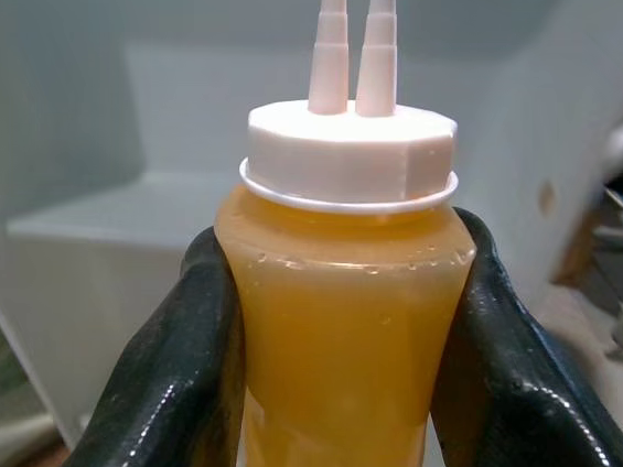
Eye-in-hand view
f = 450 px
Say which is nearer to the lens: pixel (258,297) or pixel (609,300).
(A) pixel (258,297)
(B) pixel (609,300)

A

Which lies at a shorter distance from the camera: pixel (294,237) or pixel (580,295)?
(A) pixel (294,237)
(B) pixel (580,295)

A

